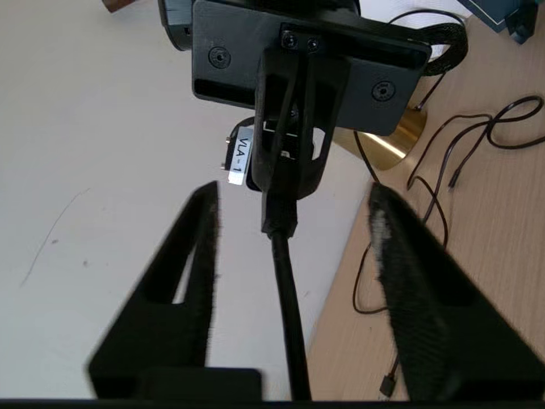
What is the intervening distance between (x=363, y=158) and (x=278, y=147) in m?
0.45

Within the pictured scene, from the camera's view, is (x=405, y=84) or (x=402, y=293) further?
(x=405, y=84)

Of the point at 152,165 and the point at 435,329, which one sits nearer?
the point at 435,329

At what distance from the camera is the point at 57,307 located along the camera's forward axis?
1.562 ft

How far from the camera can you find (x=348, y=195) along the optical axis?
25.22 inches

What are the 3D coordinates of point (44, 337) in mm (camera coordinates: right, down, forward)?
(-299, 174, 462)

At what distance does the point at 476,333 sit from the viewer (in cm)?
7.4

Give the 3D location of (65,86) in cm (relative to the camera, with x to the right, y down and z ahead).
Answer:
(-32.5, -18.4, 55.9)

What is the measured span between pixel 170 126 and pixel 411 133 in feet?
1.24

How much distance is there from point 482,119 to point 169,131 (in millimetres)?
446

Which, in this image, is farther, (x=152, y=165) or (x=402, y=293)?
(x=152, y=165)

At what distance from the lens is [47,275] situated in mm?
484

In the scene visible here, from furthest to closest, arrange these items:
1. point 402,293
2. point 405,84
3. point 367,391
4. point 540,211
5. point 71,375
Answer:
point 71,375
point 367,391
point 540,211
point 405,84
point 402,293

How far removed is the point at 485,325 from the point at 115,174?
1.814 feet

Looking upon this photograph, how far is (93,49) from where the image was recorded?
0.59 m

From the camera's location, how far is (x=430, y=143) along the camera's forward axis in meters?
0.53

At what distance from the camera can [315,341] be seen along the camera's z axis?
1.772ft

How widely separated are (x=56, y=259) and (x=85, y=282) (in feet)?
0.17

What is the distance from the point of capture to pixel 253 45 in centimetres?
18.7

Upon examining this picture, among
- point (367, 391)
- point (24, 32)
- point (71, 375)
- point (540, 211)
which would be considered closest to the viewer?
point (540, 211)

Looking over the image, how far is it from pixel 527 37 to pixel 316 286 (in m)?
0.43

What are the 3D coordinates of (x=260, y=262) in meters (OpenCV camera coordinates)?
(-0.020, 0.091, 0.566)

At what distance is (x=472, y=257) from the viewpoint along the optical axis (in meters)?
0.36
